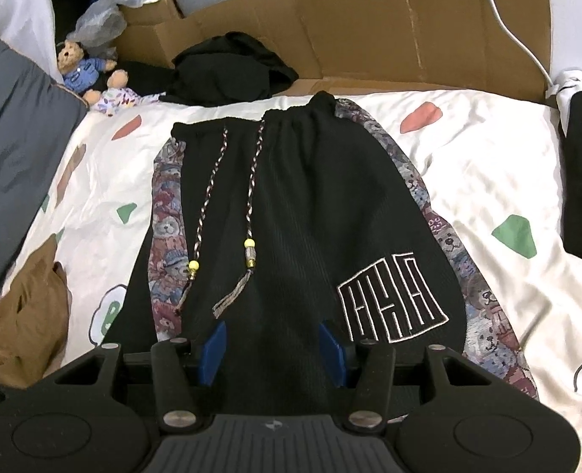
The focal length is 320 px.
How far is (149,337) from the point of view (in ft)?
1.02

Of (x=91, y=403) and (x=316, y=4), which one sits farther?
(x=316, y=4)

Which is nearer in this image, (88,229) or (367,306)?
(367,306)

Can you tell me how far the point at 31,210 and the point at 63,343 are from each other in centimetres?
46.1

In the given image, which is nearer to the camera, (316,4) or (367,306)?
(367,306)

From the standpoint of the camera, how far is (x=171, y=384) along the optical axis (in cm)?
6.6

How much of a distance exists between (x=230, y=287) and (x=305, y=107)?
1.014 ft

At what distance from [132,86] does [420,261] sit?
89.9cm

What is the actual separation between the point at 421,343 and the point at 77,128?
2.791ft

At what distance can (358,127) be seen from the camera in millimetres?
378

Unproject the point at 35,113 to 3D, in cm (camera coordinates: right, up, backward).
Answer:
(-62.6, 32.0, -54.3)

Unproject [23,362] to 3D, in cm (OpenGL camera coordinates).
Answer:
(-42.1, -19.2, -33.0)

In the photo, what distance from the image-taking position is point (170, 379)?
0.224 ft

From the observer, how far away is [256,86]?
58.4 centimetres

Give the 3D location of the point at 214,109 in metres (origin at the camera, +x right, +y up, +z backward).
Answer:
(-0.157, 0.266, -0.605)

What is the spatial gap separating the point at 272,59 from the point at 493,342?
65.5cm

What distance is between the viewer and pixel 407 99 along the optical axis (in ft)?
1.44

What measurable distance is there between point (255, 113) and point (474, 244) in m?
0.42

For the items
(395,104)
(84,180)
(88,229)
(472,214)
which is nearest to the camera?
(472,214)

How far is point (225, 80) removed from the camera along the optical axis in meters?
0.58

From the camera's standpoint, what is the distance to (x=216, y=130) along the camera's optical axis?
1.585ft

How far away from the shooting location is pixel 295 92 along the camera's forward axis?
1.968 ft

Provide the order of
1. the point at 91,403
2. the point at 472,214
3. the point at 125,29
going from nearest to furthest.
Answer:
1. the point at 91,403
2. the point at 472,214
3. the point at 125,29
